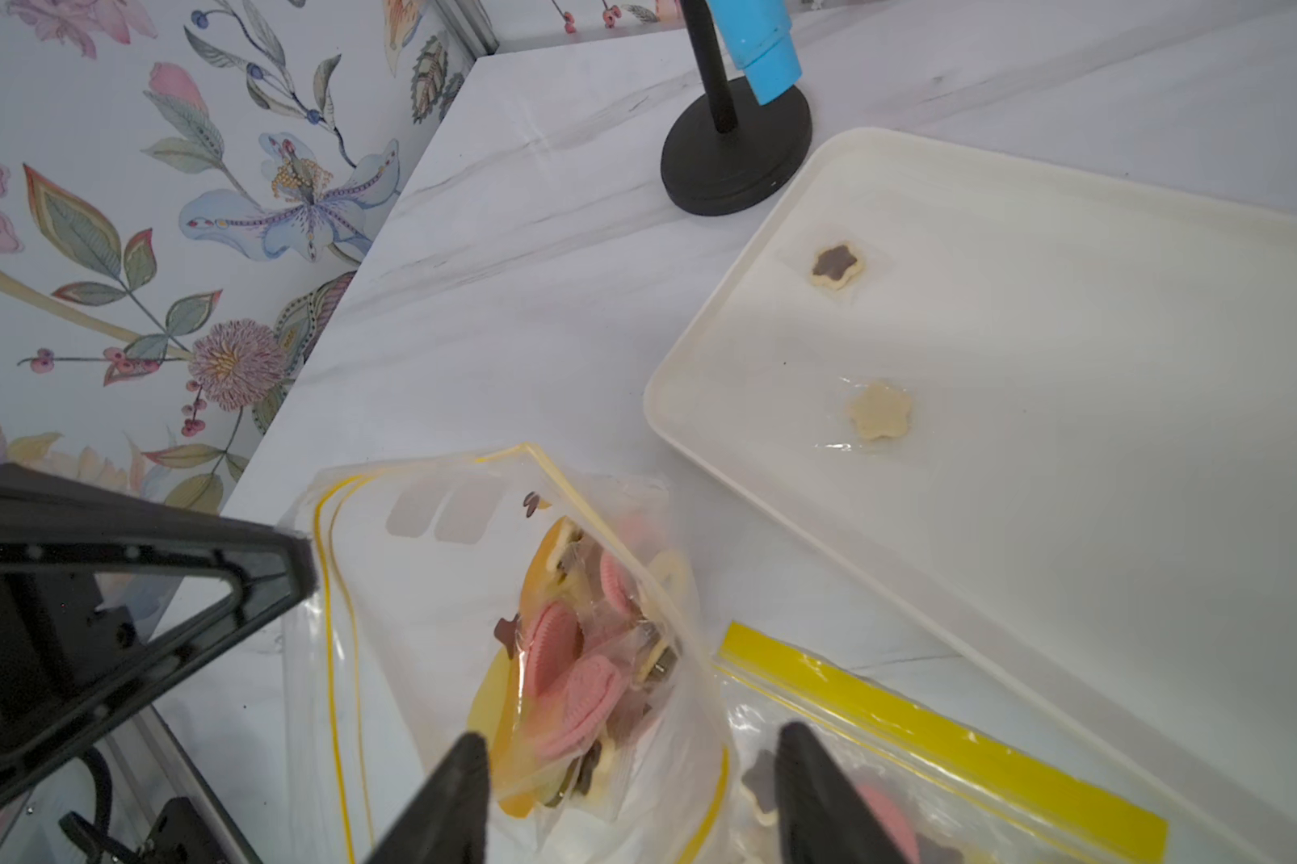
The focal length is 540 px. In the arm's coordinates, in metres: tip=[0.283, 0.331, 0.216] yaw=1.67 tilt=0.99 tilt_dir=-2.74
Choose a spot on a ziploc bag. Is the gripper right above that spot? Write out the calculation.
Ziploc bag: pixel (1038, 856)
Where the gripper would land: (797, 762)
Error right in the image ≈ 0.088 m
Error up in the image ≈ -0.029 m
Image right, in the arm's axes = (cos(yaw), sin(yaw)) = (cos(1.67), sin(1.67)) = (-0.099, 0.995)
Image up, in the arm's axes = (-sin(yaw), cos(yaw)) = (-0.995, -0.099)
Move = error right × image right + error up × image up = 0.088 × (-0.099, 0.995) + (-0.029) × (-0.995, -0.099) = (0.020, 0.090) m
Target = tip + move = (0.283, 0.331) + (0.020, 0.090) = (0.303, 0.421) m
Length of the move = √(0.020² + 0.090²) = 0.092 m
Lined up (within 0.02 m)? 0.092 ≥ 0.02, so no
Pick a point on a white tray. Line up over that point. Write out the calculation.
White tray: pixel (1135, 513)
Where the gripper would land: (797, 762)
Error right in the image ≈ 0.154 m
Error up in the image ≈ 0.091 m
Image right, in the arm's axes = (cos(yaw), sin(yaw)) = (cos(1.67), sin(1.67)) = (-0.099, 0.995)
Image up, in the arm's axes = (-sin(yaw), cos(yaw)) = (-0.995, -0.099)
Move = error right × image right + error up × image up = 0.154 × (-0.099, 0.995) + 0.091 × (-0.995, -0.099) = (-0.106, 0.144) m
Target = tip + move = (0.283, 0.331) + (-0.106, 0.144) = (0.177, 0.475) m
Length of the move = √((-0.106)² + 0.144²) = 0.179 m
Lined up already (within 0.02 m)? 0.179 ≥ 0.02, so no
